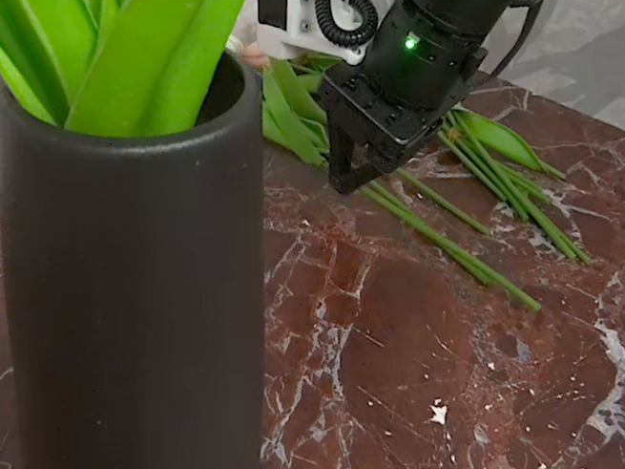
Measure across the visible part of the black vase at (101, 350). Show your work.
Physical size ≈ 7.9 cm
Endpoints: (12, 356), (263, 341)
Size in the image = √((263 - 12)² + (356 - 341)²) = 251 px
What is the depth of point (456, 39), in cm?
35.6
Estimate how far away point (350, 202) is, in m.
0.505
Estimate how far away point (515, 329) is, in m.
0.408
